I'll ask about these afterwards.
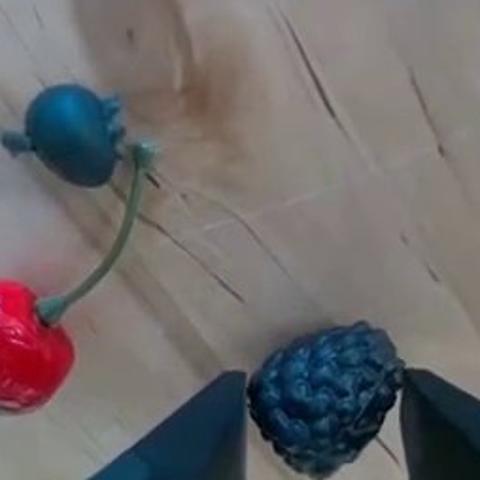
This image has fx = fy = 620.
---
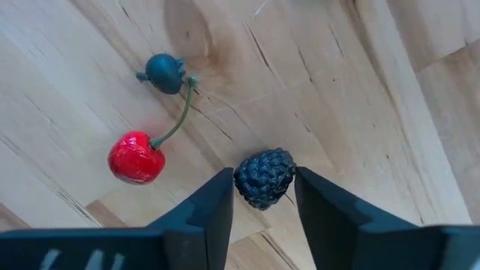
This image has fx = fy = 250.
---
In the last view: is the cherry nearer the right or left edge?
Left
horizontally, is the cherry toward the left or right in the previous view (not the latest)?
Left
